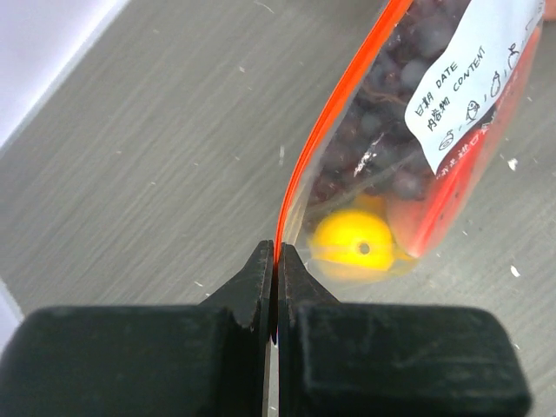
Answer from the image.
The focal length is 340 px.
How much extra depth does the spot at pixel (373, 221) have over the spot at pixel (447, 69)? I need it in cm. around 6.3 centimeters
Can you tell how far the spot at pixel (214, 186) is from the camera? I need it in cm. around 42.4 centimeters
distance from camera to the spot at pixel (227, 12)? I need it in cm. around 43.8 centimeters
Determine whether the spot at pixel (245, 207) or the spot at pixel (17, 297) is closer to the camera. the spot at pixel (245, 207)
